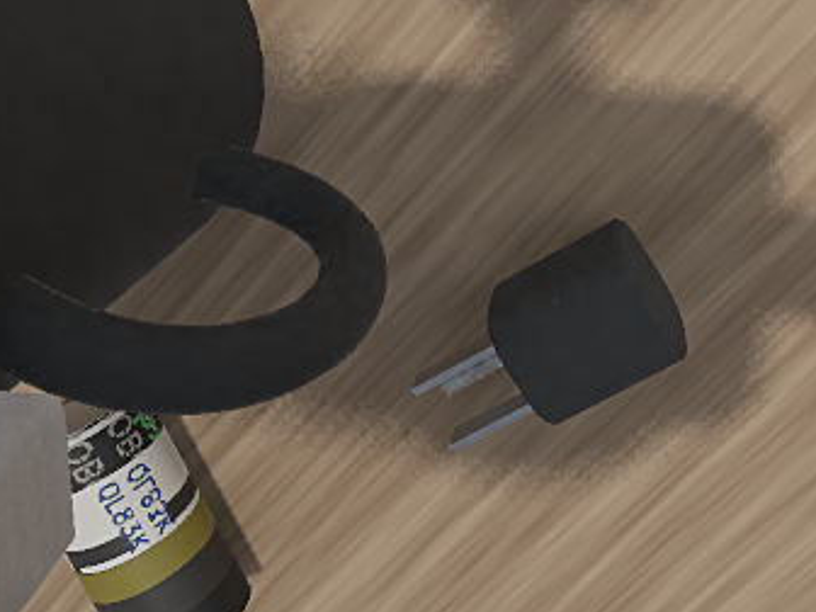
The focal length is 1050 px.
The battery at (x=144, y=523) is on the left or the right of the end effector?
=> left
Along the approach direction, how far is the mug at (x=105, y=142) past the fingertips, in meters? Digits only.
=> 0.037
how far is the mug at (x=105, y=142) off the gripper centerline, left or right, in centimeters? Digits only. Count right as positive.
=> -5.8
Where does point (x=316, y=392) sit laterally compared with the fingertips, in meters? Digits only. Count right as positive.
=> -0.049
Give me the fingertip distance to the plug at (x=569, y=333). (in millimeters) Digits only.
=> 73
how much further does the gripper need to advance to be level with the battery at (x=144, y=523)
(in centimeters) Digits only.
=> 7.7
